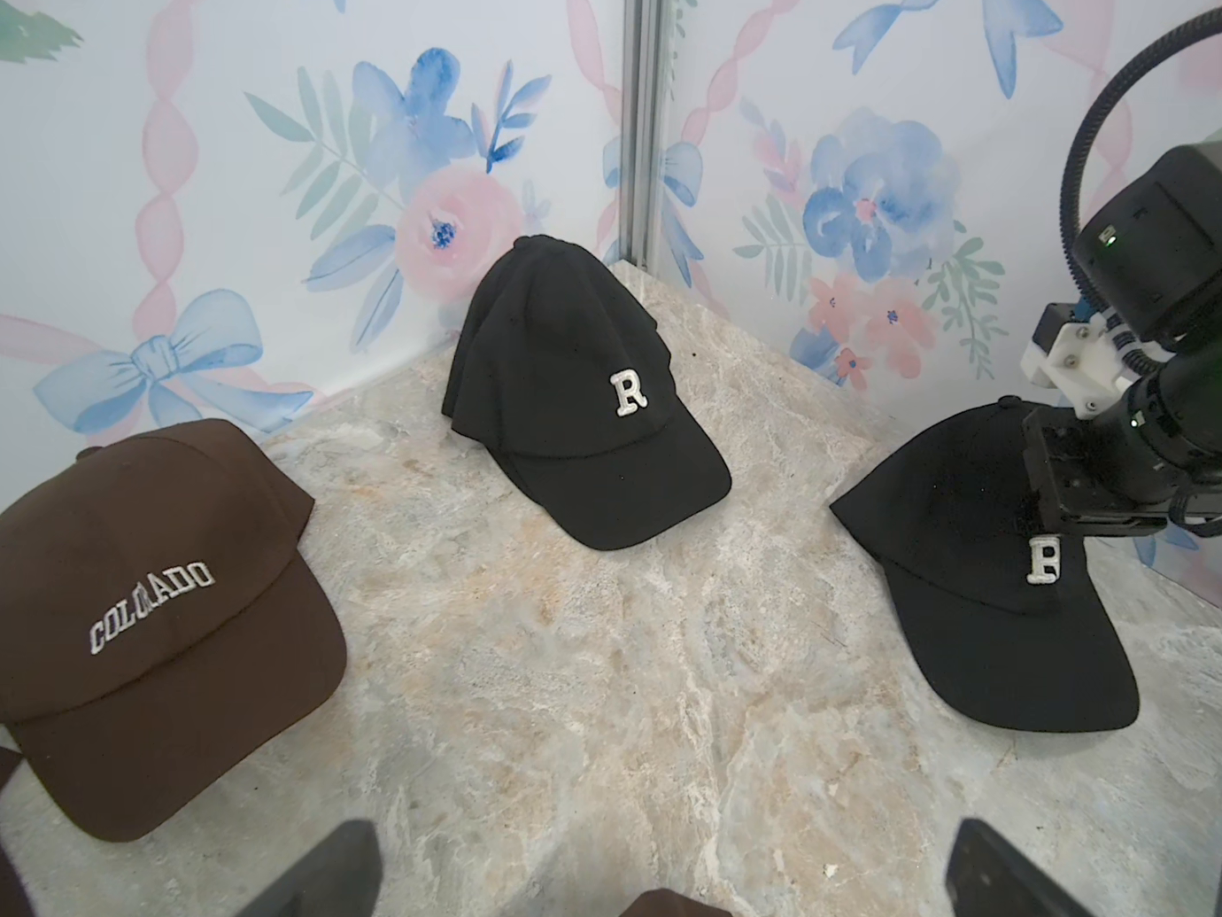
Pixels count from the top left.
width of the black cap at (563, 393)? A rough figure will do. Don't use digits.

Six inches.

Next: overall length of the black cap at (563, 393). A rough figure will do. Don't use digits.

Ten inches.

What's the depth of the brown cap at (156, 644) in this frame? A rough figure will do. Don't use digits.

Thirteen inches.

